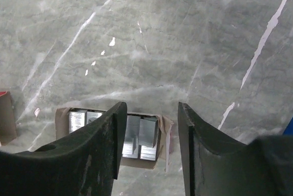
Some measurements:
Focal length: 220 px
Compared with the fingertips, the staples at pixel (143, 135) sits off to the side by seven millimetres to the left.
